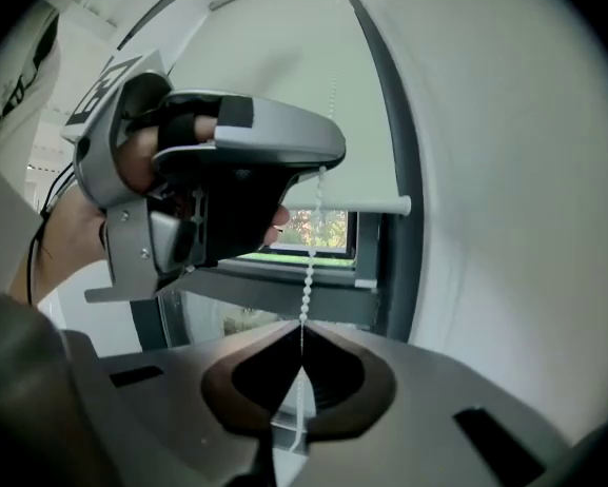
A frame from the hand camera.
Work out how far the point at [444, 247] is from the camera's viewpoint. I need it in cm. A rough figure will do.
13 centimeters.
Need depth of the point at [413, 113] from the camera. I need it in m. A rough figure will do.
0.17 meters.
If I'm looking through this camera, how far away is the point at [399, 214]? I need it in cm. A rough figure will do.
19 centimeters.
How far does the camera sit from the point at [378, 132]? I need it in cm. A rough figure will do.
18 centimeters.
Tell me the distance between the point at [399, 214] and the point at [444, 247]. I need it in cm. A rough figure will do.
7 centimeters.
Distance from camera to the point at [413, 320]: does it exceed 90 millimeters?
Yes.
